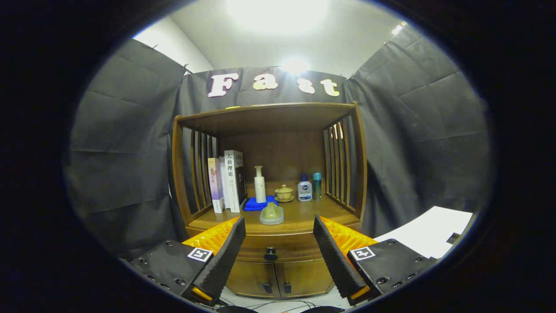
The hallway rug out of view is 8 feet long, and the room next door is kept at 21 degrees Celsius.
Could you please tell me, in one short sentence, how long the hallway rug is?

The hallway rug is 8 feet long.

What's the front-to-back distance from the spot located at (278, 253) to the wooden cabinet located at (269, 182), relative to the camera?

approx. 0.364 m

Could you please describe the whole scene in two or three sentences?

A wooden cabinet with an open shelf stands in front of dark curtains, with large letters spelling "Fast" above it. The shelf holds some upright books, several bottles and a few other small items. Two gripper fingers with orange parts reach in from the bottom of the view.

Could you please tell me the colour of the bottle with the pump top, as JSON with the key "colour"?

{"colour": "white"}

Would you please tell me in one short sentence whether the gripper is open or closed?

The gripper is open.

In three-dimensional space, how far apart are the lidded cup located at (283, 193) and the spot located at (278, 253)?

approx. 0.302 m

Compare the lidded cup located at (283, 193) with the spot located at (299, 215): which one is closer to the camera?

the spot located at (299, 215)

